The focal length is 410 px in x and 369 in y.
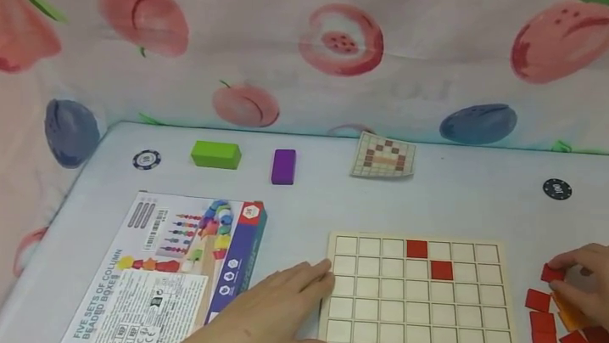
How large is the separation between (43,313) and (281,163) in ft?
1.148

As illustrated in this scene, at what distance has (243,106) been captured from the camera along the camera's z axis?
0.594m

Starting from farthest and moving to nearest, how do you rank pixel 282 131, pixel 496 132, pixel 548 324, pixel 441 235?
pixel 282 131 → pixel 496 132 → pixel 441 235 → pixel 548 324

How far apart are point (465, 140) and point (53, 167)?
56.3 centimetres

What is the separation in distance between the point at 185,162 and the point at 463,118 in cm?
40.6

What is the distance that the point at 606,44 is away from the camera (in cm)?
41.0

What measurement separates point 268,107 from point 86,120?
26.7cm

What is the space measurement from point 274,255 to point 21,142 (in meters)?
0.328

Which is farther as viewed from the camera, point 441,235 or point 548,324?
point 441,235

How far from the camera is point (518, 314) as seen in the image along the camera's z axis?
432 mm

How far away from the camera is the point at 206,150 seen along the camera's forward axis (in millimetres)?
599

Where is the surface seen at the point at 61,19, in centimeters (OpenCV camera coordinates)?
(-26.0, -17.9, 48.8)

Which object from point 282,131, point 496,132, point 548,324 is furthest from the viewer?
point 282,131

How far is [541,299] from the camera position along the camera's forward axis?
0.441m

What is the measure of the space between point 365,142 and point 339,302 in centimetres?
27.2

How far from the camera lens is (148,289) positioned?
0.459 metres

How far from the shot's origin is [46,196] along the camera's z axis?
55.0 cm

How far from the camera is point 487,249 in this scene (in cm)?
48.6

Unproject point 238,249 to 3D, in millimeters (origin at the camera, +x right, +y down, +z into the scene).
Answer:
(-78, 102, 486)

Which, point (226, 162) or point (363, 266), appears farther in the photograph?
point (226, 162)

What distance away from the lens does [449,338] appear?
421mm

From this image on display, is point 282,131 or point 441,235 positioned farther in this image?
point 282,131

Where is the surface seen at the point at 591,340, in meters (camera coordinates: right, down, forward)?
(0.317, 0.206, 0.405)
